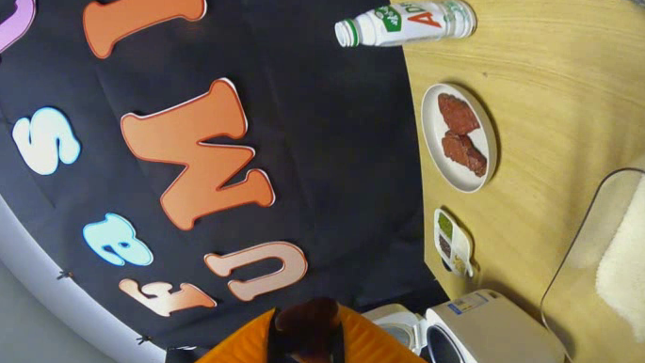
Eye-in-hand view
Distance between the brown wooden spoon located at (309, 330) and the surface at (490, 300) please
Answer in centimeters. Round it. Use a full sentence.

The distance from the brown wooden spoon located at (309, 330) to the surface at (490, 300) is 44 cm.

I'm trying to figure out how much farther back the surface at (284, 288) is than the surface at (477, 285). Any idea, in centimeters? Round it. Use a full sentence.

The depth gap between the surface at (477, 285) and the farther surface at (284, 288) is 39 cm.

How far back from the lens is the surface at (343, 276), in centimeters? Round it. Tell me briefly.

The depth of the surface at (343, 276) is 103 cm.

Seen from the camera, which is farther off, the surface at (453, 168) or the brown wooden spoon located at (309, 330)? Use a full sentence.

Comparing how far the surface at (453, 168) and the brown wooden spoon located at (309, 330) are from the camera, the farther is the surface at (453, 168).

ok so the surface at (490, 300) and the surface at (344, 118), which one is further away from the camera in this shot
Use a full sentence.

Given the surface at (490, 300) and the surface at (344, 118), the farther one from the lens is the surface at (344, 118).

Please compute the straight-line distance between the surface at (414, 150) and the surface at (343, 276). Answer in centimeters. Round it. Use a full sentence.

Going straight from the surface at (414, 150) to the surface at (343, 276) covers 56 cm.

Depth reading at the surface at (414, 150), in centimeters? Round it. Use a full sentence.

The distance between the lens and the surface at (414, 150) is 81 cm.

